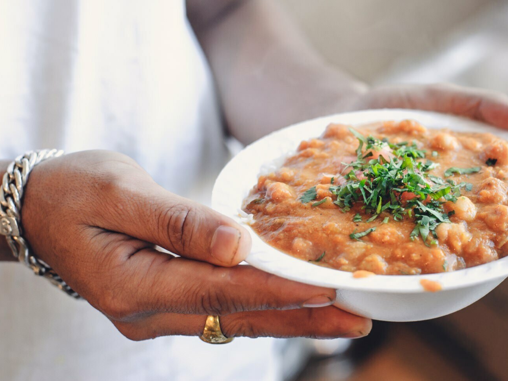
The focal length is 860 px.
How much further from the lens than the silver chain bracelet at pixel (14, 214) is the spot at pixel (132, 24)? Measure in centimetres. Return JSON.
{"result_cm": 8.2}
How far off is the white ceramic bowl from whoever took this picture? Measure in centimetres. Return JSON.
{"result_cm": 37.0}
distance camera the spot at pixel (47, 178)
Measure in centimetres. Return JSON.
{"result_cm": 42.0}
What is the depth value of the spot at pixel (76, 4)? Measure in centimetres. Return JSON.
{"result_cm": 48.2}
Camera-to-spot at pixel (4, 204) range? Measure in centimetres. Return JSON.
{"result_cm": 42.2}
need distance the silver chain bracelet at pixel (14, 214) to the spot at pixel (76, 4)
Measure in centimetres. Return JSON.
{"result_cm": 12.8}
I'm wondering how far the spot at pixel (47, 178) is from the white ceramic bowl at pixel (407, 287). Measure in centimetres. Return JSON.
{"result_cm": 18.2}
